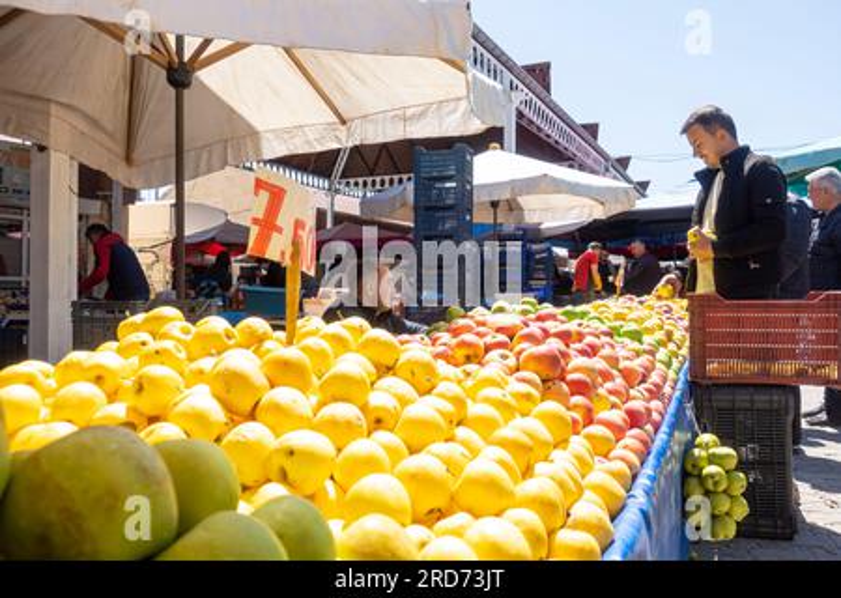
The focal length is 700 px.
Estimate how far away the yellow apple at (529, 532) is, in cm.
125.0
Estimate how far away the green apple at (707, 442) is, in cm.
306.4
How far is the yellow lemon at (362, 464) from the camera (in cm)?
133.9
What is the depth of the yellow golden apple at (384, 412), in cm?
161.5
